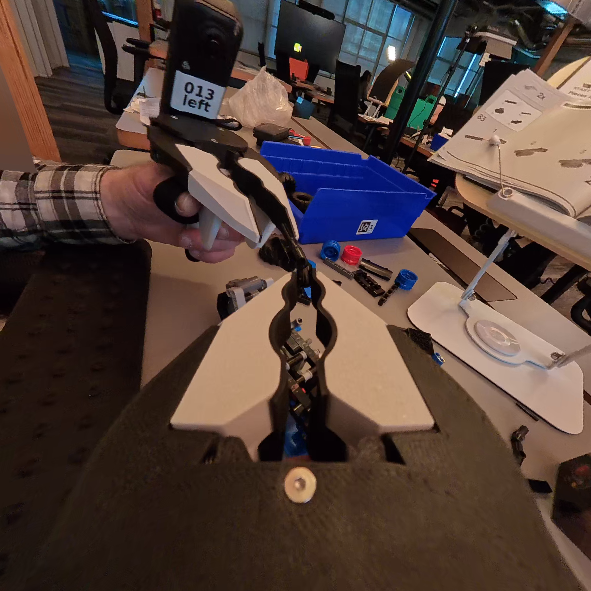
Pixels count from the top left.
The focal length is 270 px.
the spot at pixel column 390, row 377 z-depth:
74 mm
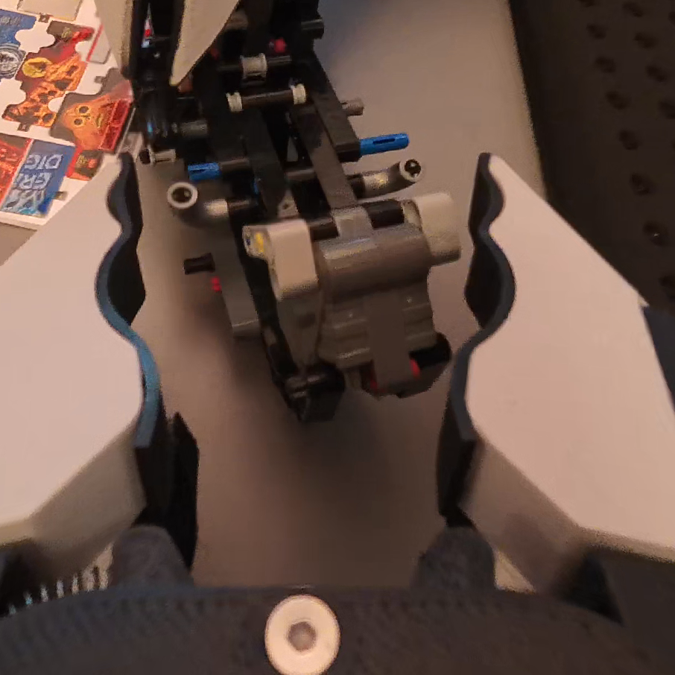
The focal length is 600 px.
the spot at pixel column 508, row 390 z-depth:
79 mm
